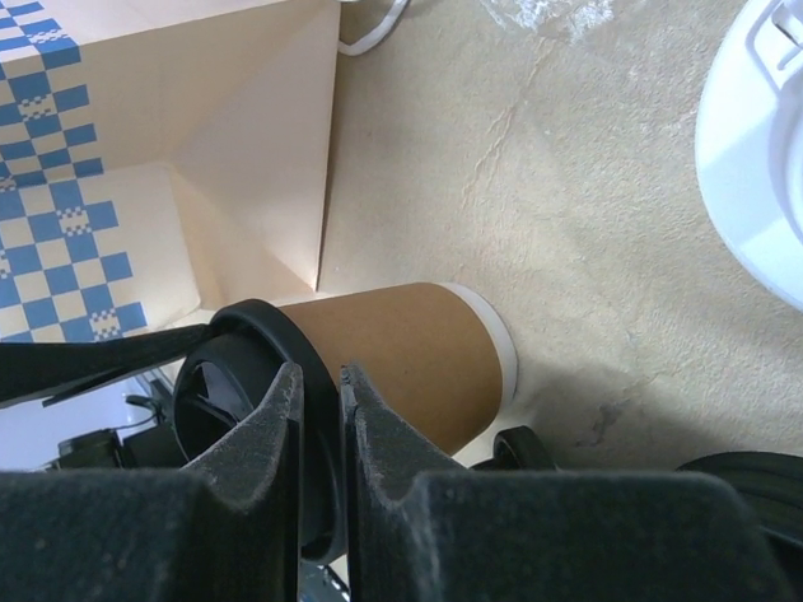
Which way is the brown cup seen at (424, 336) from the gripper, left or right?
Hmm, right.
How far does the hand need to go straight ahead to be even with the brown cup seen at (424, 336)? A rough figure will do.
Something like 0.03 metres.
